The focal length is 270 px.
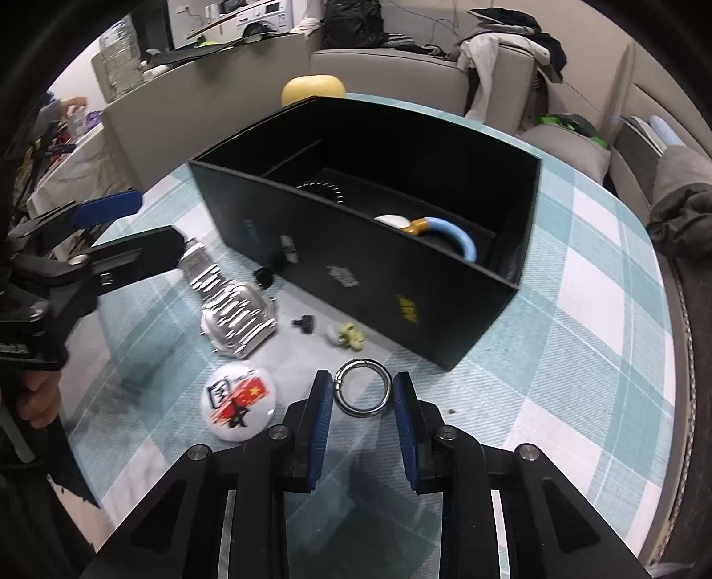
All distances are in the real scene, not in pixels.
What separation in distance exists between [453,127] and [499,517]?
0.219 meters

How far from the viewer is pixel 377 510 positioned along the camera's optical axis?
0.098 metres

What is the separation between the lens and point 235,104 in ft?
1.000

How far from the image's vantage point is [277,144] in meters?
0.166

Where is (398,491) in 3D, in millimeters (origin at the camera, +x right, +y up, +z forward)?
(16, -82, 103)

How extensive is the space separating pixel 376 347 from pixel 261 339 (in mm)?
59

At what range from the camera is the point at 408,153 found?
0.558 feet

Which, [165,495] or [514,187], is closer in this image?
[165,495]

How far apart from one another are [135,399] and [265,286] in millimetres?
112

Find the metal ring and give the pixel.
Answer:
[363, 386]

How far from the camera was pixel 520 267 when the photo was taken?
76mm

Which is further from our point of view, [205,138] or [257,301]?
[205,138]

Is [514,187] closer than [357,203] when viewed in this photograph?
Yes

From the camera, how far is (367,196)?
0.201 m

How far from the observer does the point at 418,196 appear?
195 millimetres

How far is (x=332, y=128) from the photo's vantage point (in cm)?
18.3

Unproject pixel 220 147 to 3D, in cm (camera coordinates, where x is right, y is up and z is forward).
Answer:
(-8.7, 9.7, 12.8)

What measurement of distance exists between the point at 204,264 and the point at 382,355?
4.49 inches
